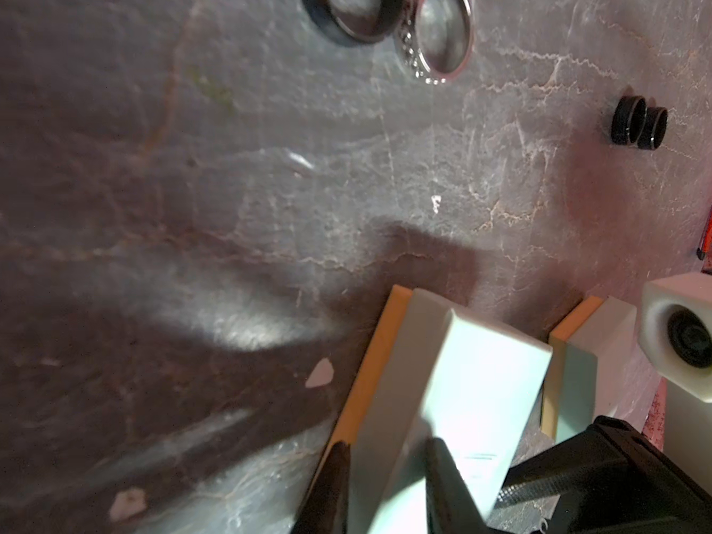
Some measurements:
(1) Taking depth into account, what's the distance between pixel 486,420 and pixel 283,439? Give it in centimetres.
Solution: 5.7 cm
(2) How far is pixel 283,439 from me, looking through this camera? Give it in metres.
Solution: 0.103 m
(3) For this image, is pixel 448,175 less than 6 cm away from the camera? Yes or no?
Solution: No
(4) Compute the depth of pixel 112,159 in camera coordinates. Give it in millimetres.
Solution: 64 mm
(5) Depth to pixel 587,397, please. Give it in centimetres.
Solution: 18.5 cm
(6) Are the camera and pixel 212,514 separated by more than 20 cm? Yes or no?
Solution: No
